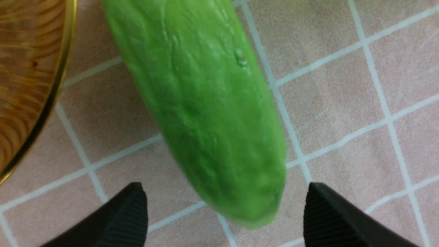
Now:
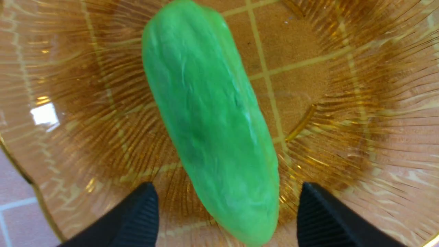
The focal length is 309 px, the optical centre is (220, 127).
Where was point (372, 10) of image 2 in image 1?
out of view
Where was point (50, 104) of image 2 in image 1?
out of view
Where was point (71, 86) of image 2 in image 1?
out of view
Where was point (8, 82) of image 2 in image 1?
out of view
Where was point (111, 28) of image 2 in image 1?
out of view
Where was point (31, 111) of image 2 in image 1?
out of view
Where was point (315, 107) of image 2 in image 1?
out of view
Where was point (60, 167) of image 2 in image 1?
out of view
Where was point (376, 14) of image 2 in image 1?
out of view
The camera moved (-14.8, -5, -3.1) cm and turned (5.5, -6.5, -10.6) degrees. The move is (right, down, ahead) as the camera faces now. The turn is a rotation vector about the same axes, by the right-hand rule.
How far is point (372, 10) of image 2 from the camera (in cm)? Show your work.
Match in image 1: out of view, so can't triangulate
Depth by eye ≈ 17.2 cm
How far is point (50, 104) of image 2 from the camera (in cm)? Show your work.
Match in image 1: out of view, so can't triangulate
Depth by eye ≈ 18.7 cm
